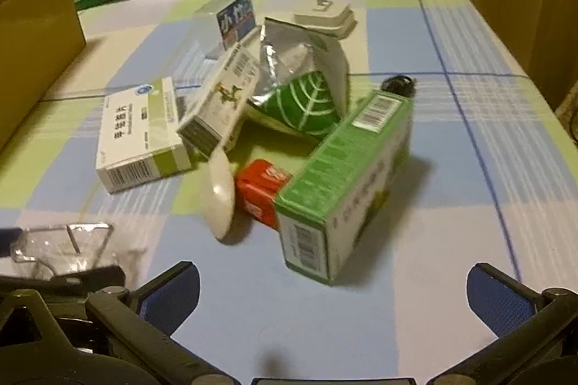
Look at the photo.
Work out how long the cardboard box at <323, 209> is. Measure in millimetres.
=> My estimate is 124 millimetres.
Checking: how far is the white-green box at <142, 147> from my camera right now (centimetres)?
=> The camera is 28.7 centimetres from the white-green box at <142, 147>.
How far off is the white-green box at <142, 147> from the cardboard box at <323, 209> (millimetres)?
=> Roughly 171 millimetres in a straight line.
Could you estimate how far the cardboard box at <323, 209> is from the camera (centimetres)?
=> 19.1 centimetres from the camera.
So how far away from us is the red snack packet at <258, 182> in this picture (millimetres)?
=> Maybe 255 millimetres.
